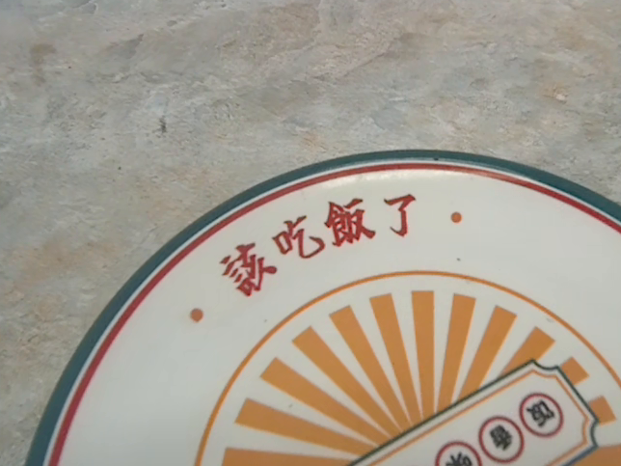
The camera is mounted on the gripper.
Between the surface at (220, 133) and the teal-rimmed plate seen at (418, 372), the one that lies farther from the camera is the surface at (220, 133).
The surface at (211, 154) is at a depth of 27.2 centimetres.
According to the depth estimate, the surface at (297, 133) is 27.7 centimetres from the camera.
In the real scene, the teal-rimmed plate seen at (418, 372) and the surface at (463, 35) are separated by 19.8 centimetres, point to point.
